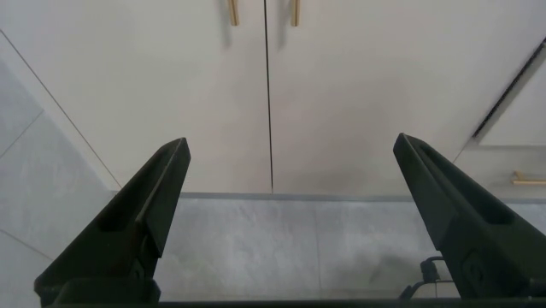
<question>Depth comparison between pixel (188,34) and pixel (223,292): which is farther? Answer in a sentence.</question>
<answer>From the camera's viewpoint, the farther of pixel (188,34) and pixel (223,292) is pixel (223,292).</answer>
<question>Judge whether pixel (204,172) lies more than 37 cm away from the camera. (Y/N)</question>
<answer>Y</answer>
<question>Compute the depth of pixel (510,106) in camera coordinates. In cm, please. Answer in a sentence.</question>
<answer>Looking through the camera, pixel (510,106) is about 48.7 cm away.</answer>
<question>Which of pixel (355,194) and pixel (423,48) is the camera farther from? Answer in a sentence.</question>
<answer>Of pixel (355,194) and pixel (423,48), the camera is farther from pixel (355,194).</answer>
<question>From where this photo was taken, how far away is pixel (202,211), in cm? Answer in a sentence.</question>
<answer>Pixel (202,211) appears at a camera distance of 76.5 cm.</answer>
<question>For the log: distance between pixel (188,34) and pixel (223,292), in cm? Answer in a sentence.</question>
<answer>The real-world distance between pixel (188,34) and pixel (223,292) is approximately 54.4 cm.</answer>
